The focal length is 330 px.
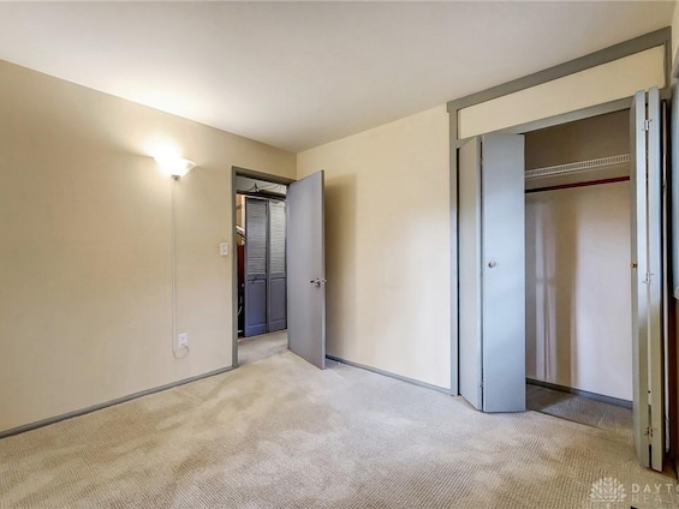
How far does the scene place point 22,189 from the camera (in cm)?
218

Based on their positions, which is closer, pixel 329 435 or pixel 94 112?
pixel 329 435

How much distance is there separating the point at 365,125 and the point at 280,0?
1702 millimetres

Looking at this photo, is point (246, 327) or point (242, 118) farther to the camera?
point (246, 327)

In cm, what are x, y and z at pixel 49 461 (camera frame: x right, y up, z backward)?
(-162, -116, -186)

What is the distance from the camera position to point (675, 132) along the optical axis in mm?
1680

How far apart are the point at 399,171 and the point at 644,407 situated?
233cm

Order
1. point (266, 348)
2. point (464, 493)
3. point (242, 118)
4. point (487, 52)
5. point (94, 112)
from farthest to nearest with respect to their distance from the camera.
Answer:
point (266, 348)
point (242, 118)
point (94, 112)
point (487, 52)
point (464, 493)

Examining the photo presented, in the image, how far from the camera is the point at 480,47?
2021 millimetres

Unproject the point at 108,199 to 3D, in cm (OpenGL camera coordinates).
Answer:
(-178, 42, -256)

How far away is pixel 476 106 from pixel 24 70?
3.19 metres

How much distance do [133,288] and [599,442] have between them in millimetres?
3408

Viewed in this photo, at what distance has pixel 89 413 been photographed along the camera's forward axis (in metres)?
2.42

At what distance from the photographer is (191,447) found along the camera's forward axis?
199 cm

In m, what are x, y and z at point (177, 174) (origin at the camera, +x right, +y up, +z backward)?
(-1.43, 0.71, -2.93)

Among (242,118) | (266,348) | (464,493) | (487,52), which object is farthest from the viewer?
(266,348)

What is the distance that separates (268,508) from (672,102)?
9.41 ft

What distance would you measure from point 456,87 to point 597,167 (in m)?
1.33

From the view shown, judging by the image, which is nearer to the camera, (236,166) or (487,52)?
(487,52)

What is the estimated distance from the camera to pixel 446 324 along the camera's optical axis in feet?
9.13

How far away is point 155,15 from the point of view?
5.65 feet

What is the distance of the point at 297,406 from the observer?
254cm

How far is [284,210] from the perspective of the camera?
211 inches
